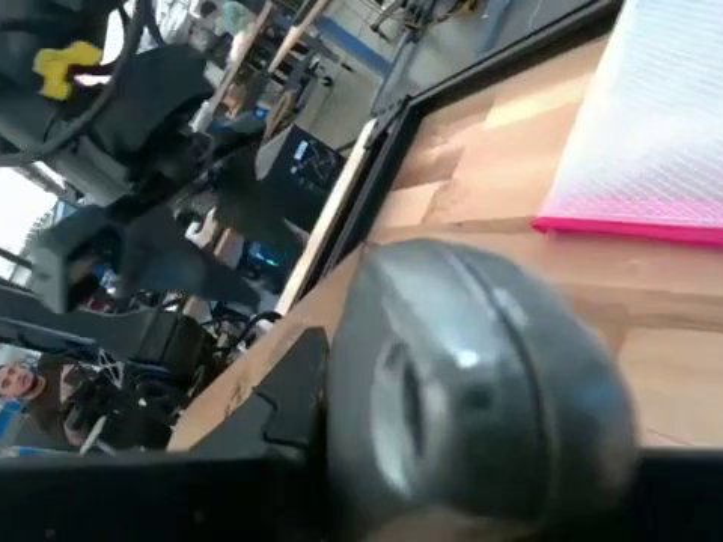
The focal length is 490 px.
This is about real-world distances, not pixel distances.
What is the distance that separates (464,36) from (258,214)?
8.885ft

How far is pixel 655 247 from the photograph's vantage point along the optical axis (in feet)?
0.760

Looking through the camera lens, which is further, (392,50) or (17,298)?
(392,50)

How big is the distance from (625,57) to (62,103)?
1.042 feet

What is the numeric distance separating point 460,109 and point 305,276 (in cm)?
25.2

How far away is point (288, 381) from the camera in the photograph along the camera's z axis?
81 millimetres

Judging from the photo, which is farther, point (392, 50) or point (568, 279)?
point (392, 50)

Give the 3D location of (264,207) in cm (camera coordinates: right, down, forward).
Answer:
(-6.5, -4.3, 32.4)

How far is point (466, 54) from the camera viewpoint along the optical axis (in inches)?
99.09

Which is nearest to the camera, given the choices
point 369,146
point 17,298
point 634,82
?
point 634,82

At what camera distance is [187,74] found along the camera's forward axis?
268 millimetres

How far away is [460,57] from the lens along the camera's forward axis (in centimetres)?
257.3

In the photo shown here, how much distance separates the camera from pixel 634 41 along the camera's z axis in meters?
0.269

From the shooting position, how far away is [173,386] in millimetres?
451

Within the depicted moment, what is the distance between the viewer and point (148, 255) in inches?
10.54

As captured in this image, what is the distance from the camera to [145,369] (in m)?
0.438

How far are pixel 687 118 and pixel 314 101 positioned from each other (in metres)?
4.481

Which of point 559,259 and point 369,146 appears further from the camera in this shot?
point 369,146

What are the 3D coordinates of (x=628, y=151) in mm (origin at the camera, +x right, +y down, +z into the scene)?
(132, -59, 250)

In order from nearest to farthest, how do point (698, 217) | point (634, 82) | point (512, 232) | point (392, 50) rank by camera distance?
point (698, 217)
point (634, 82)
point (512, 232)
point (392, 50)

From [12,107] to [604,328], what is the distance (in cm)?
34.6

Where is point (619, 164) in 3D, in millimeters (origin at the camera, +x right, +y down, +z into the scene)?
(128, -53, 251)

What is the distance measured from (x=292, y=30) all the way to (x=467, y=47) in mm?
1079
